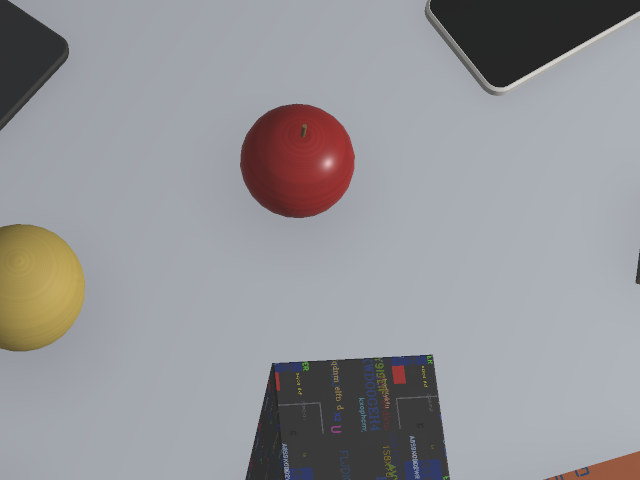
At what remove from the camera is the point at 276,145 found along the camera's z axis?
0.930 metres

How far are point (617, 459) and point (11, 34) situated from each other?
16.47 inches

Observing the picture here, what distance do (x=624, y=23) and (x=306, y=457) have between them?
0.453m

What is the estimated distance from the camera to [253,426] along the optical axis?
919 mm

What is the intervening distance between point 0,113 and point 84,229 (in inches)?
3.30

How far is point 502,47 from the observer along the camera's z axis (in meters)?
1.030

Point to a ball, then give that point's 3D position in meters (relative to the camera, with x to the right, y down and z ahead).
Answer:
[37, 287], at (-0.143, 0.024, 0.872)

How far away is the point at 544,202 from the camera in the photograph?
0.997 m

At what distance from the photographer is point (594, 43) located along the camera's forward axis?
3.429ft

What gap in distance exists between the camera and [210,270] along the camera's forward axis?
0.955 meters

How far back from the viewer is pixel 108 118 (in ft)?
3.246

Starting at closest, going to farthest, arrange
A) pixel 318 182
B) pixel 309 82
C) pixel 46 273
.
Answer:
pixel 46 273
pixel 318 182
pixel 309 82

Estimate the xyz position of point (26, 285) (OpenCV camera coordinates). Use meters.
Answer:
(-0.148, 0.023, 0.870)

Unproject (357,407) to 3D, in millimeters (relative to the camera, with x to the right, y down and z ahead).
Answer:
(16, 69, 714)

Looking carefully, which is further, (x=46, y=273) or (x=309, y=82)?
(x=309, y=82)

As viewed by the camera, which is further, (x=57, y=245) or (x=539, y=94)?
(x=539, y=94)

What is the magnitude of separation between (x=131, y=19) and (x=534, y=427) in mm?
336

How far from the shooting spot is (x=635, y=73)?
41.05 inches
